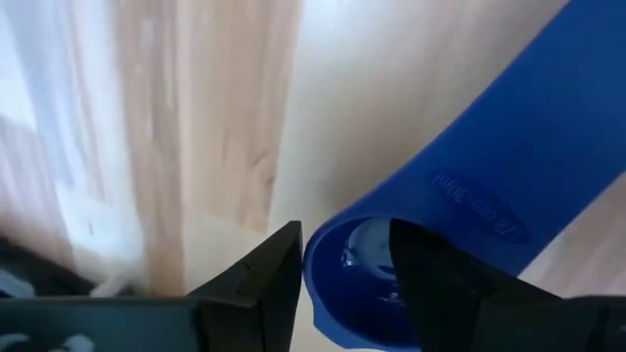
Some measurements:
Which image half, left or right, should the arm drop a lid in so it is on the other side from the handle?
Left
If this photo were cut into a left photo and a right photo, which one, left or right, would the handle mostly be missing from?
Left
Is the left half of the image free of the blue measuring cup?
Yes
